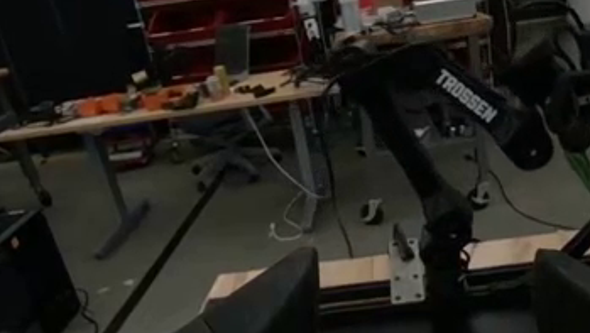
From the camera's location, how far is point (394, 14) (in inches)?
116.80

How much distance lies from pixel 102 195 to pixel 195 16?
1.68m

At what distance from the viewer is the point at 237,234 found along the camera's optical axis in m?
3.37

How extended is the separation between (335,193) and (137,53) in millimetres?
2361

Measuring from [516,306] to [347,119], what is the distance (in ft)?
14.12

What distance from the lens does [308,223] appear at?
3240mm

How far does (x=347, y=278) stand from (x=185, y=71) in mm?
3188

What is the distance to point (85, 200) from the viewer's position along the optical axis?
448.9cm

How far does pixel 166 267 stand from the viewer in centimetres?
313.1

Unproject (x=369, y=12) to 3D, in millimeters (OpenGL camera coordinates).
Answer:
(435, 885, -3151)

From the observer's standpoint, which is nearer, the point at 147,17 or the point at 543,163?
the point at 543,163

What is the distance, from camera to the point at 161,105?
10.578 feet

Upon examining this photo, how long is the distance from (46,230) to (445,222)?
2.48 m

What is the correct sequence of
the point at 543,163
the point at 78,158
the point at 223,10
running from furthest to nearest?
the point at 78,158, the point at 223,10, the point at 543,163

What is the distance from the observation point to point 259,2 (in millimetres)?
4777

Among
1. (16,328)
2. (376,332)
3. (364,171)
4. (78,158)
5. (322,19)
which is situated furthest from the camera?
(78,158)

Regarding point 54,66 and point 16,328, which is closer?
point 16,328

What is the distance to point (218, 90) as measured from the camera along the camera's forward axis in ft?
10.73

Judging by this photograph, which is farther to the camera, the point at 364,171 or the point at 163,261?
the point at 364,171

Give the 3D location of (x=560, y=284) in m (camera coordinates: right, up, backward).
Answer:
(0.045, -0.020, -0.086)

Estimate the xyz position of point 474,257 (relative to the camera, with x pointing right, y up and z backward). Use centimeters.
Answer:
(30.7, -15.7, -90.1)

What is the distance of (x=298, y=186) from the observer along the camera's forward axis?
385.1cm

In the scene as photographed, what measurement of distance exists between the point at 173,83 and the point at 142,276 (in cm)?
124.8
